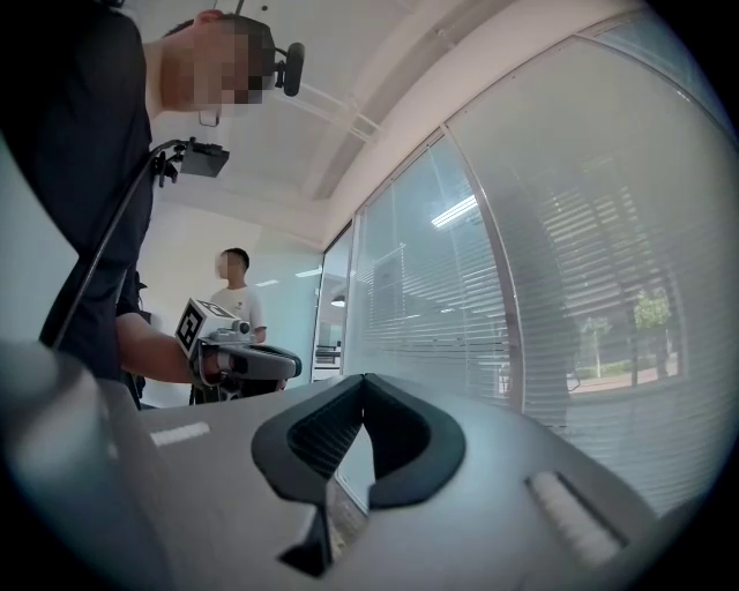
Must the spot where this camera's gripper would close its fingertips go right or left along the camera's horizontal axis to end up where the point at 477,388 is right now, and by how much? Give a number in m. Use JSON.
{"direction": "right", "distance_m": 0.365}

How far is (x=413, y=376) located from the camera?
2.291 ft

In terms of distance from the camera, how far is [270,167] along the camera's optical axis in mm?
2032

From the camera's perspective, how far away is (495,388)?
1.352 feet

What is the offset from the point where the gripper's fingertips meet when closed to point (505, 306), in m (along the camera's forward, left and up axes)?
(0.341, -0.427, -0.003)

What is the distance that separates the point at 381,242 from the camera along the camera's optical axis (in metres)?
1.143

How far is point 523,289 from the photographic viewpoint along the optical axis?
1.344 ft

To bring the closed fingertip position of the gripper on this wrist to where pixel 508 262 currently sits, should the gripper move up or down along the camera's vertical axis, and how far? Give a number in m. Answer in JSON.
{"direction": "up", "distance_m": 0.133}

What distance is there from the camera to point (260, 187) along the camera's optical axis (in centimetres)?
216.2

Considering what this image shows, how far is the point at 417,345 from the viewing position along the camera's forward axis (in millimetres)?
730

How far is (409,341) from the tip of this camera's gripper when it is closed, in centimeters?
72.5

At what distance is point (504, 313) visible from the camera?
45.3 centimetres

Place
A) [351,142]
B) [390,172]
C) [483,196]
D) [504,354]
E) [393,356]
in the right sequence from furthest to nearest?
[351,142] → [390,172] → [393,356] → [483,196] → [504,354]

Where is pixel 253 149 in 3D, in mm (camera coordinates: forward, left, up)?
(1744, 1528, 1877)

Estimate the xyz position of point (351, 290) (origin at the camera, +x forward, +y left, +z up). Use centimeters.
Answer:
(132.6, 11.3, -1.7)

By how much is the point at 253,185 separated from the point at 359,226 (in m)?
1.995

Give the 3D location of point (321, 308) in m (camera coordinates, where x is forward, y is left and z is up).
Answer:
(2.131, 0.559, -0.259)

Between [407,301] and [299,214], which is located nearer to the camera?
[407,301]

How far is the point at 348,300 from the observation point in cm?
130.3

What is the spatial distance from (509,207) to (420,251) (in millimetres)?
437

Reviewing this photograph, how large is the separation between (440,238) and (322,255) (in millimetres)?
1837

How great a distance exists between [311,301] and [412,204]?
1.603 metres

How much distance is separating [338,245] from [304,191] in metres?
1.250

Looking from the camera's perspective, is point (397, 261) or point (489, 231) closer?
point (489, 231)

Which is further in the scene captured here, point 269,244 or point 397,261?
point 269,244

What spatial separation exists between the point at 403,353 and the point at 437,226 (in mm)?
621

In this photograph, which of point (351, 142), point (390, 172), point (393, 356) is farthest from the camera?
point (351, 142)
